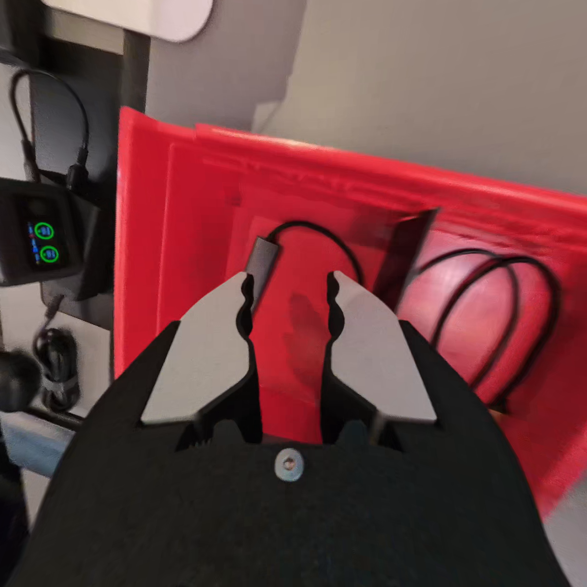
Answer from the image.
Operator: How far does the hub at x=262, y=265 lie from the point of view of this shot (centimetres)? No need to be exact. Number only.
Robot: 21
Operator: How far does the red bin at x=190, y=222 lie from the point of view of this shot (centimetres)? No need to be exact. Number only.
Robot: 16
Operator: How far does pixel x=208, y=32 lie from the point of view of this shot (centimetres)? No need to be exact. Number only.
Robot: 18
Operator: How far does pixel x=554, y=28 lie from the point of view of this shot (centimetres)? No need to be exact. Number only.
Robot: 14
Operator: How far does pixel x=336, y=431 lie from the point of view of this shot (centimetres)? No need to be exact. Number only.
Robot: 20
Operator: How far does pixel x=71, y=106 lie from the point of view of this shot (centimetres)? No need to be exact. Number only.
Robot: 22
